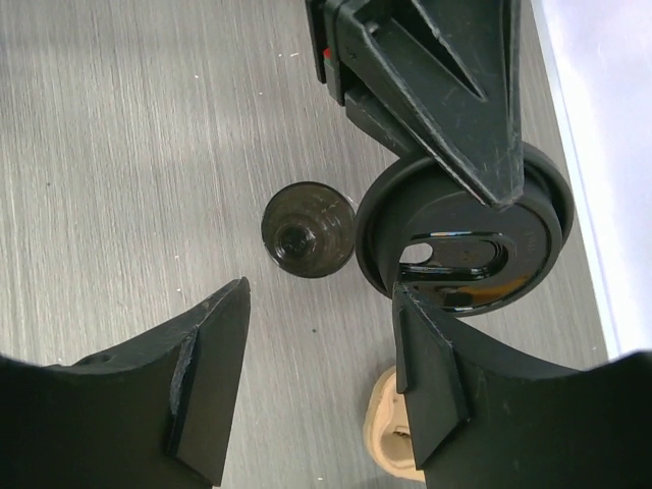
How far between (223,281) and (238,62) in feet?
0.834

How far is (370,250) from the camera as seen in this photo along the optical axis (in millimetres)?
165

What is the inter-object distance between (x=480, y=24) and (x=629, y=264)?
0.539m

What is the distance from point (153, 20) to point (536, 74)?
511 millimetres

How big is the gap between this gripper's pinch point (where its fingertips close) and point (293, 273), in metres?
0.204

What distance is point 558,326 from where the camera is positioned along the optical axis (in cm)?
51.9

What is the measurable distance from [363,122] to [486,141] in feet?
0.200

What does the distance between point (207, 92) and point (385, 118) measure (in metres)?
0.350

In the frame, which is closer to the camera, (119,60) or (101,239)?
(101,239)

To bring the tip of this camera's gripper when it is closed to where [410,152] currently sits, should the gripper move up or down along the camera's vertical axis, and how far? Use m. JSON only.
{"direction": "up", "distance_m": 0.052}

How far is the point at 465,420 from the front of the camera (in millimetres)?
72

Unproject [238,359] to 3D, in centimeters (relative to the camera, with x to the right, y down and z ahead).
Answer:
(-2.9, 3.8, 13.1)

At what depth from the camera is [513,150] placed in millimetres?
130

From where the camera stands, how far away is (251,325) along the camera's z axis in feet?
1.398

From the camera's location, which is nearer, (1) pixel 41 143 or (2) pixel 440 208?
(2) pixel 440 208

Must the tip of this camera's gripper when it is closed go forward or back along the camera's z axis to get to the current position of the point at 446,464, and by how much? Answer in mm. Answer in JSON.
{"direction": "back", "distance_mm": 65}

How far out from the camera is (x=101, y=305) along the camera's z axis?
1.292 feet

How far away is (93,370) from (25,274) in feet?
1.332

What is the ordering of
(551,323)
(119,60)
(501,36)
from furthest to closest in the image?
1. (551,323)
2. (119,60)
3. (501,36)

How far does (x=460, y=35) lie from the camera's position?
0.133 m

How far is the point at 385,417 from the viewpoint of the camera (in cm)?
38.4

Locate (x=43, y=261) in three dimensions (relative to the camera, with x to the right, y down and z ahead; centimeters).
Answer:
(-27.8, 1.7, 38.6)

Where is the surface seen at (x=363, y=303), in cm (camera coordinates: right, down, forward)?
(4.1, 6.8, 45.9)

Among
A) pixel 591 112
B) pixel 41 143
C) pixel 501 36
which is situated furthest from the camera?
pixel 591 112

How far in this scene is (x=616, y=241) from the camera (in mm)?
542

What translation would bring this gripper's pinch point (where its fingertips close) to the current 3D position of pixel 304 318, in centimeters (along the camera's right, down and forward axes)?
(-2.3, 6.4, 29.2)
